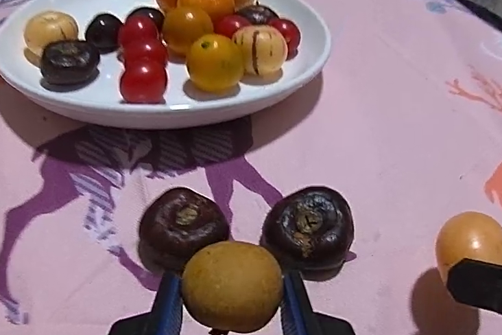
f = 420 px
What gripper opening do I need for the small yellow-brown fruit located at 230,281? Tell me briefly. Around 2.7 cm, I'd say.
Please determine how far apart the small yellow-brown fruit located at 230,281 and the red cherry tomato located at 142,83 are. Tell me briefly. Close to 16.9 cm.
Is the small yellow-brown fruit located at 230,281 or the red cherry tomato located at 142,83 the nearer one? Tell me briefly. Should be the small yellow-brown fruit.
